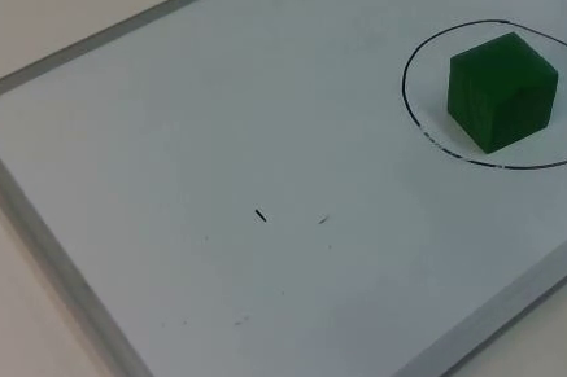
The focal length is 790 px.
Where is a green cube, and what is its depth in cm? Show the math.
Location: (502, 84)
Edge pixels: (450, 115), (553, 68)
Apparent size = sqrt((553 - 450)^2 + (115 - 68)^2) = 113 px
True size: about 7.4 cm
Distance from the camera = focal length * true size / apparent size = 790 * 7.4 / 113 = 51.7 cm
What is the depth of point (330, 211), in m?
0.501
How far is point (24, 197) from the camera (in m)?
0.523
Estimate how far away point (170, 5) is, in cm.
65.3
